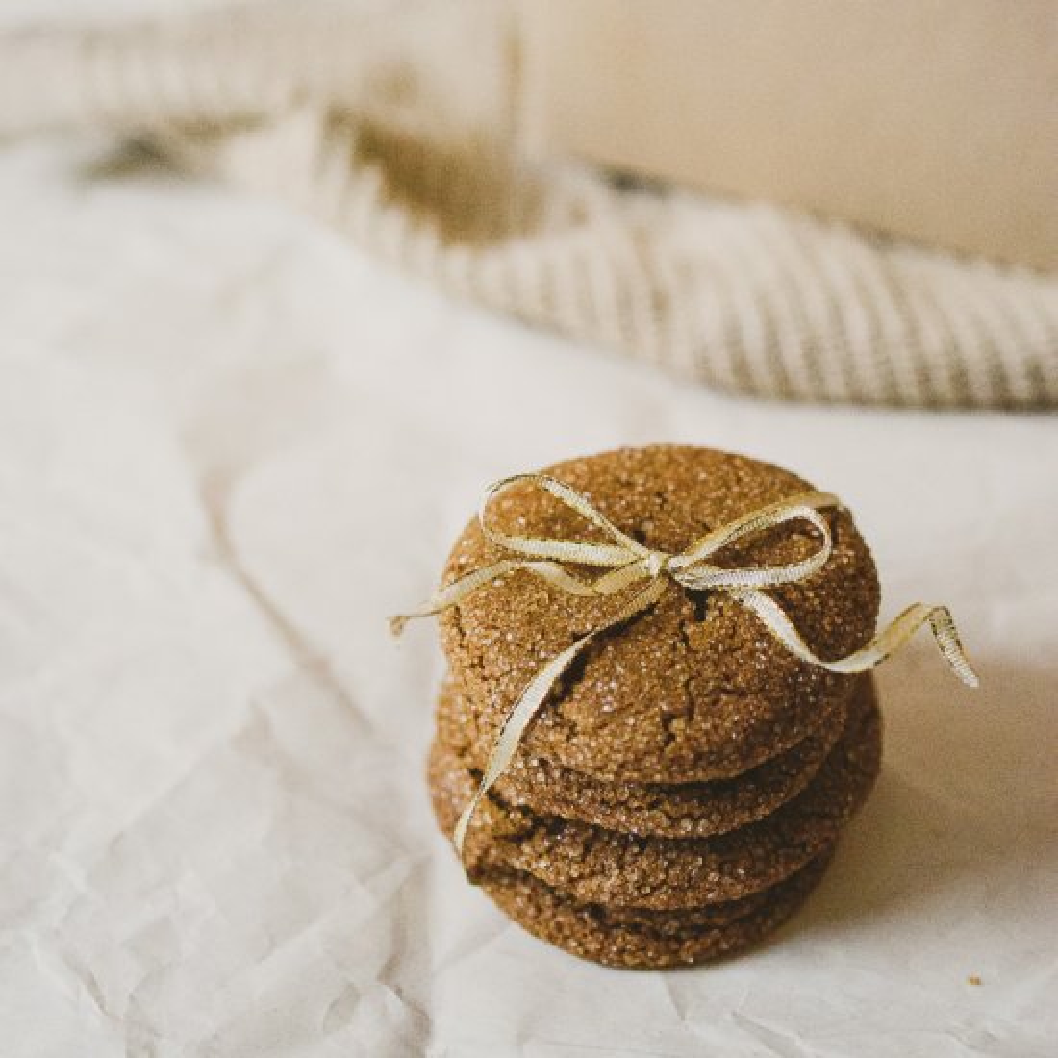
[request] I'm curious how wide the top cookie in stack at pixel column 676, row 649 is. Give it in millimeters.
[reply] 67 millimeters.
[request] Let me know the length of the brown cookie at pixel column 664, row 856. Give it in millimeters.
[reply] 65 millimeters.
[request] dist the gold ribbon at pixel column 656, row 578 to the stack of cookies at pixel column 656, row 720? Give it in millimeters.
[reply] 24 millimeters.
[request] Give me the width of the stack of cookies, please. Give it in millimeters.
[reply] 69 millimeters.
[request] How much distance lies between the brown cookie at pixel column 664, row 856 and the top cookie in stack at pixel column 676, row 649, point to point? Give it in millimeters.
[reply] 34 millimeters.
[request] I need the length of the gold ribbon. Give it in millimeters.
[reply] 87 millimeters.
